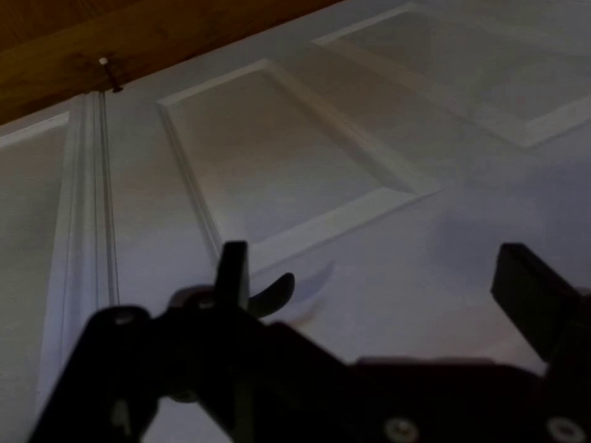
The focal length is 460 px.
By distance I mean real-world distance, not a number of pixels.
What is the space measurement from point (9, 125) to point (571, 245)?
1.134 metres

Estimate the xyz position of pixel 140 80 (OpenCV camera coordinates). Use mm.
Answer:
(-377, -344, 1112)

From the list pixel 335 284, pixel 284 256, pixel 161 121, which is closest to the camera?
pixel 335 284

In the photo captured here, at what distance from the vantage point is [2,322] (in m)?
0.501

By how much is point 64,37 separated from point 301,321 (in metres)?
0.964

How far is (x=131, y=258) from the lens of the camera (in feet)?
1.779

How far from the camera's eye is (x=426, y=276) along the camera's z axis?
1.333 feet

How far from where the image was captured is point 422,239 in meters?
0.446

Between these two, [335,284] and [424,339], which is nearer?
[424,339]

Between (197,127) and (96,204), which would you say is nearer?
(96,204)

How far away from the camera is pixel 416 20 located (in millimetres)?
952

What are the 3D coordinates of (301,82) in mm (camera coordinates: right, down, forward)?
(11, -255, 846)

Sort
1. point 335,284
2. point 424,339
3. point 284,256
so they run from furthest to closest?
point 284,256, point 335,284, point 424,339

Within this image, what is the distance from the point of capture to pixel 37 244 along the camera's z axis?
614mm

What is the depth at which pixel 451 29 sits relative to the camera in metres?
0.864

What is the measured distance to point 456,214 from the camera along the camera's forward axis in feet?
1.514

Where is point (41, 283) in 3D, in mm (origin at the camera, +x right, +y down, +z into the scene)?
(-301, 74, 539)

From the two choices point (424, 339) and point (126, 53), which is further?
point (126, 53)

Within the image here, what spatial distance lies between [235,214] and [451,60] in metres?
0.458

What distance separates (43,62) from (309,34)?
2.011ft

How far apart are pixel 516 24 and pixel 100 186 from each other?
2.447ft

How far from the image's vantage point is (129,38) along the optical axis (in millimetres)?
1081

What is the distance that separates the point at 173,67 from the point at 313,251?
83.8 cm
